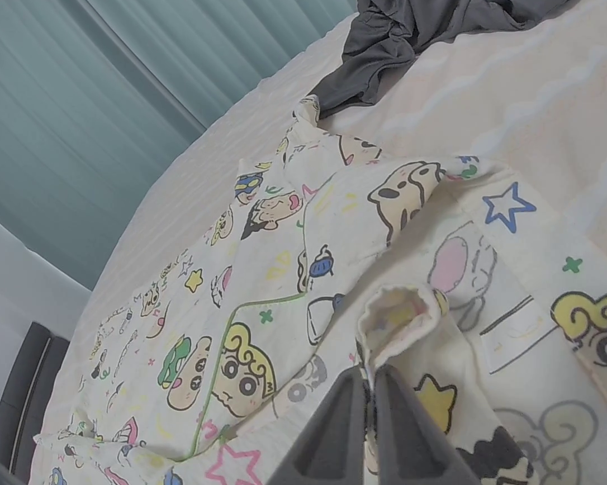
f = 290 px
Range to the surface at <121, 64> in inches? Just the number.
47.3

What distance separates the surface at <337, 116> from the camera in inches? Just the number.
11.6

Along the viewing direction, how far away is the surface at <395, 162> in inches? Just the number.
5.8

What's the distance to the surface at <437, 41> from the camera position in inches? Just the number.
10.2

